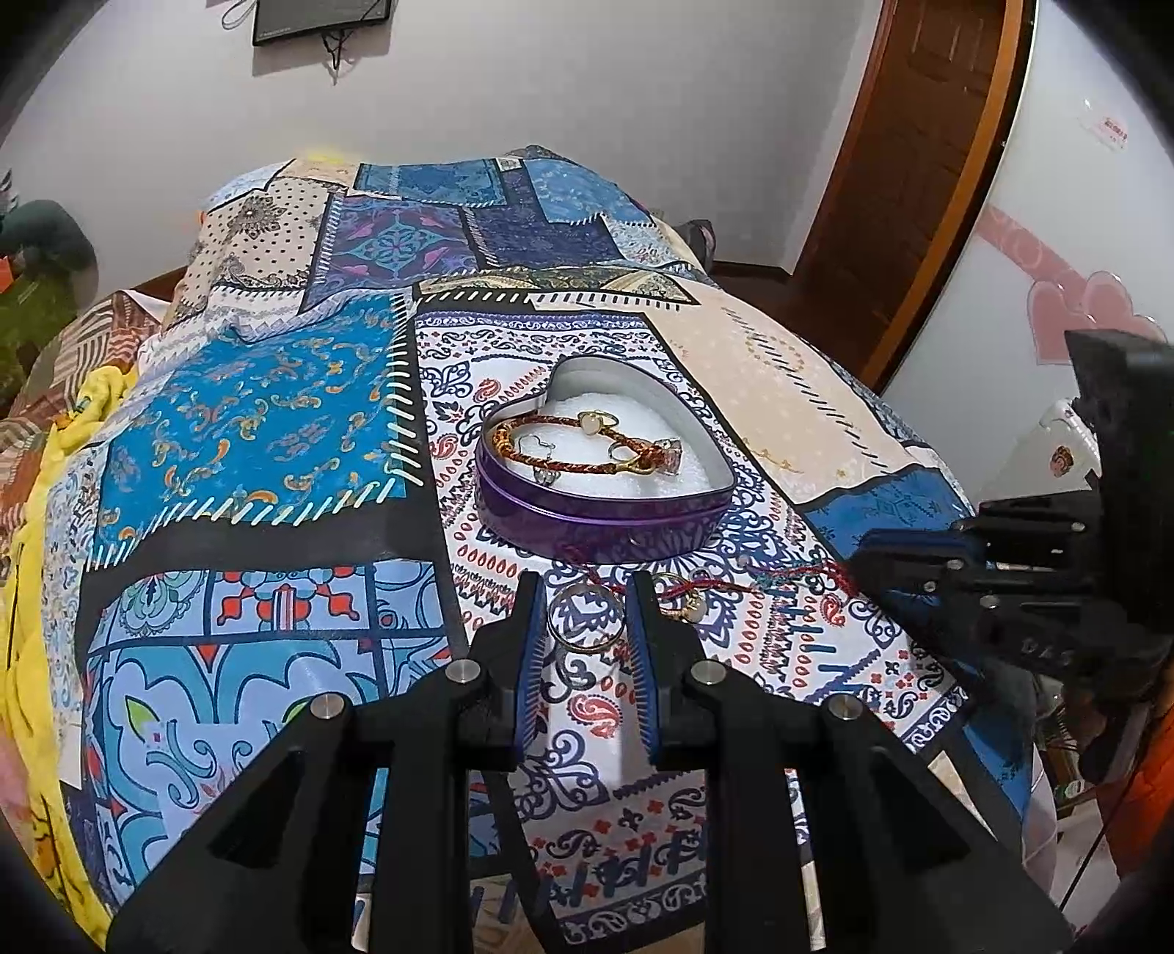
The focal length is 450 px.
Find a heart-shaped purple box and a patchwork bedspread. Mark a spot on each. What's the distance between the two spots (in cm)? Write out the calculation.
Heart-shaped purple box: at (556, 525), depth ≈ 15.6 cm
Patchwork bedspread: at (266, 534), depth ≈ 15.1 cm
Gap across the image ≈ 12.2 cm
Depth gap = 15.6 − 15.1 = 0.5 cm
Distance = √(gap across the image² + depth gap²) = √(12.2² + 0.5²) = 12.2 cm
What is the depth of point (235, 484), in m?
0.162
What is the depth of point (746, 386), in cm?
29.7
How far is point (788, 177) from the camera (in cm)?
160.0
